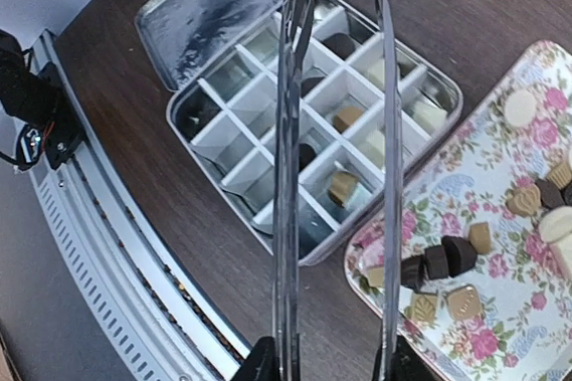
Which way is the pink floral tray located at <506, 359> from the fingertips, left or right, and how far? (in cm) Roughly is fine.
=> That's 14 centimeters right.
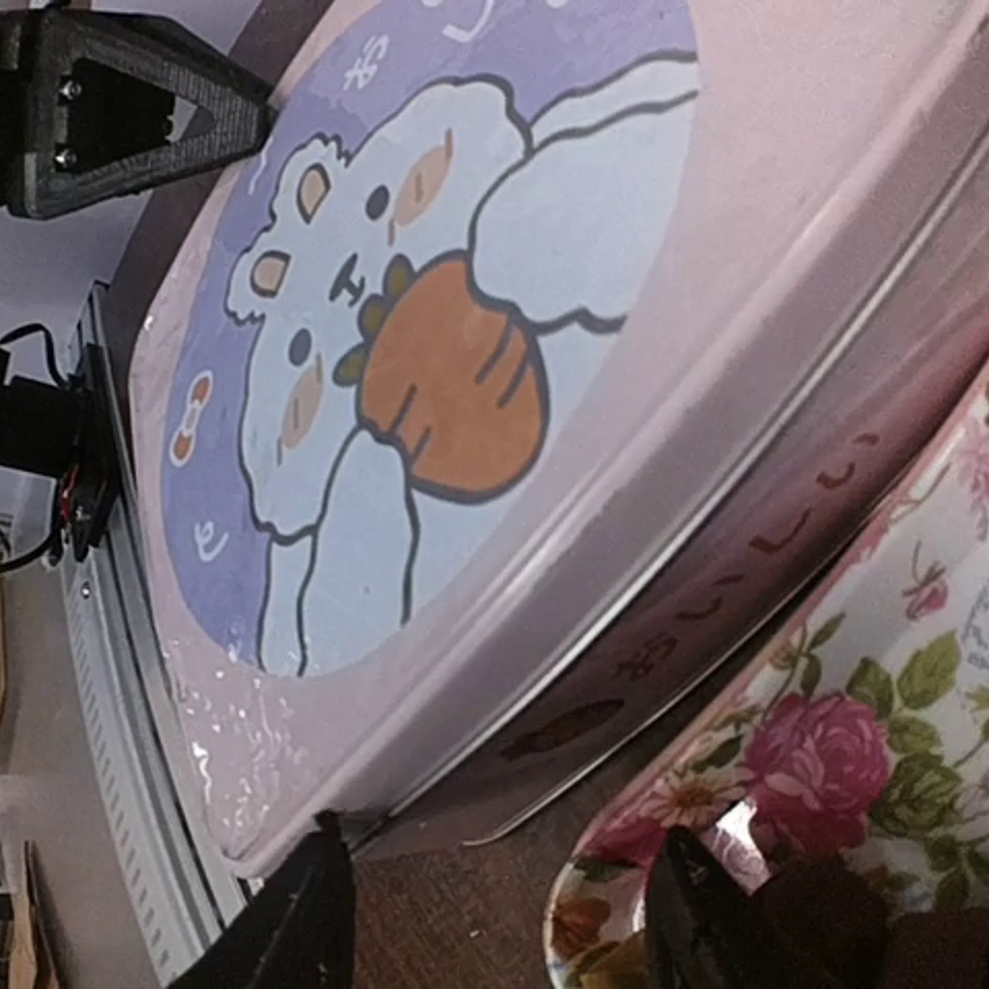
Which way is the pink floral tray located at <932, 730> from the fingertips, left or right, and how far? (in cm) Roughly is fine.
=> That's 7 centimeters right.
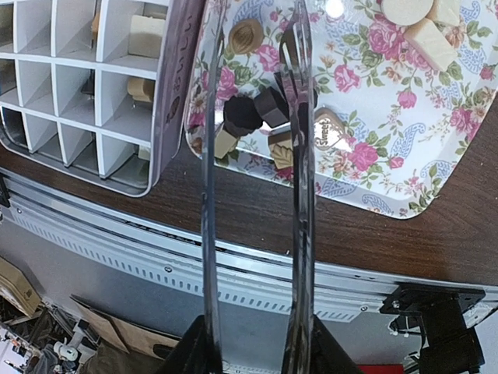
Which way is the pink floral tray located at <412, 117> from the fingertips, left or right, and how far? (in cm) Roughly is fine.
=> That's 12 centimeters right.
